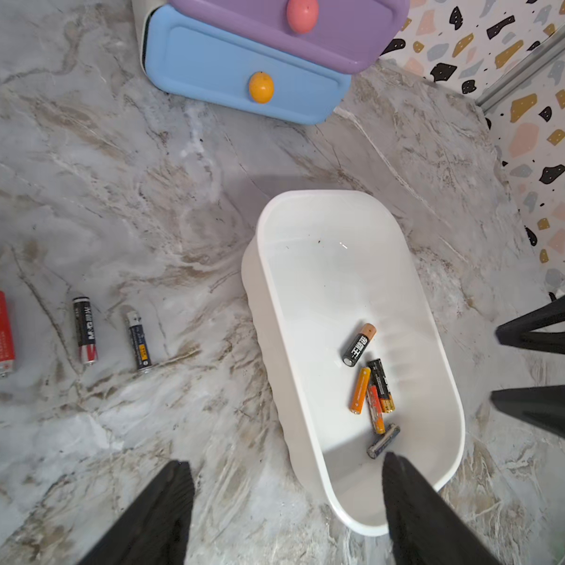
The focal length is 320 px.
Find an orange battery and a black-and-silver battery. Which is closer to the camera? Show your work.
Orange battery: at (365, 371), depth: about 31.5 cm
Black-and-silver battery: at (82, 302), depth: about 21.1 cm
Compare the depths: 21.1 < 31.5
Closer to the camera: black-and-silver battery
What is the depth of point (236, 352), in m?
0.264
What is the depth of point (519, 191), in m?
0.681
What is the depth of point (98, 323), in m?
0.221
